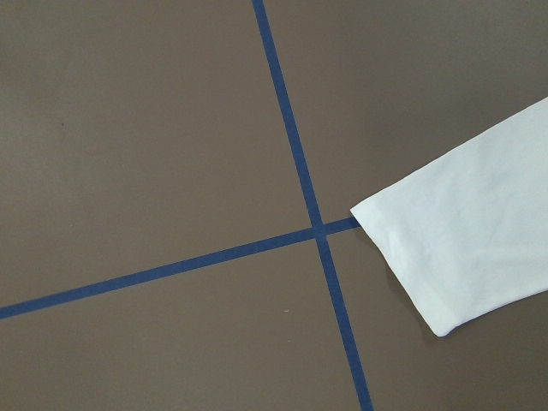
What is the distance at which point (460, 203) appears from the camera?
1.133ft

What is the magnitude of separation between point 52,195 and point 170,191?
0.111m

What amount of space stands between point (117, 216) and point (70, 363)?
5.31 inches

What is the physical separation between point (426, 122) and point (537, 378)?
9.20 inches

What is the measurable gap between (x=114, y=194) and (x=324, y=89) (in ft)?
0.705

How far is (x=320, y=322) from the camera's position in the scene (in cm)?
34.1

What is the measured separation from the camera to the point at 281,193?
1.168 ft

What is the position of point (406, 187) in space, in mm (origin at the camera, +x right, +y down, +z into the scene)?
(116, -18, 350)

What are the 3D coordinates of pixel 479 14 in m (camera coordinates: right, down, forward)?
(0.188, -0.178, 0.365)

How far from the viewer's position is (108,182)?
1.201ft

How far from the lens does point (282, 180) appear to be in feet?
1.173

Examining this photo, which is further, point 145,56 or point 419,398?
point 145,56

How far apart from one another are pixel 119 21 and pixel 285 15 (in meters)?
0.161

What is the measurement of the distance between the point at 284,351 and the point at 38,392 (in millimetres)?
219

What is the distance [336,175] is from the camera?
35.5cm

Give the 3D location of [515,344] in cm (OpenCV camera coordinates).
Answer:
(20.1, 11.4, 33.1)

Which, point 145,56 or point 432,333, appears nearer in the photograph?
point 432,333

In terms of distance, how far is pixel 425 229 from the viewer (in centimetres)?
34.4

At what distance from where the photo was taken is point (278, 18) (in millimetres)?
376

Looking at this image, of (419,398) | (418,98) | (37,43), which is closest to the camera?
(419,398)

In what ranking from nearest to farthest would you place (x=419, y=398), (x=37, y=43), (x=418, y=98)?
(x=419, y=398) → (x=418, y=98) → (x=37, y=43)

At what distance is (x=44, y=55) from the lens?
38.5cm
